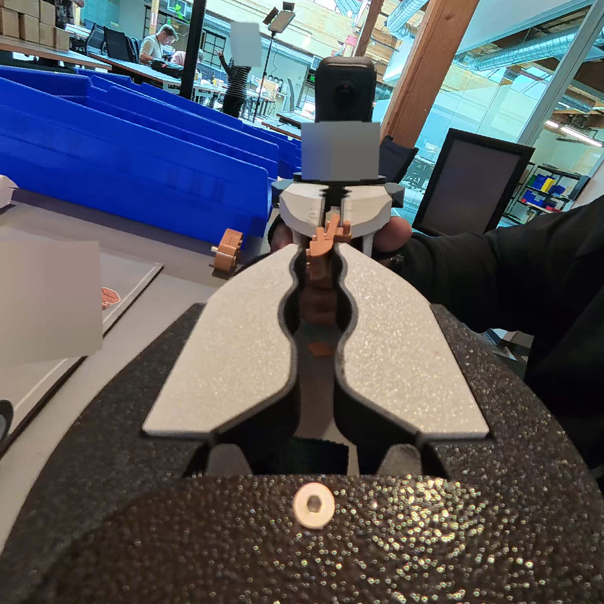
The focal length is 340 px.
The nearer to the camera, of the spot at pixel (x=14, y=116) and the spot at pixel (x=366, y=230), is the spot at pixel (x=366, y=230).
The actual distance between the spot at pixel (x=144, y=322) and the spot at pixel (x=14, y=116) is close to 24.7 centimetres.
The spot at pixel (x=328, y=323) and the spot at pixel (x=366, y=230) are 12.9 centimetres apart.
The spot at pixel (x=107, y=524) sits 5.1 centimetres from the camera.
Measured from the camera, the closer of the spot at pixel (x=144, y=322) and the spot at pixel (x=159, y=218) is the spot at pixel (x=144, y=322).
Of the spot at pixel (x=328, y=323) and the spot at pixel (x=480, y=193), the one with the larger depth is the spot at pixel (x=480, y=193).
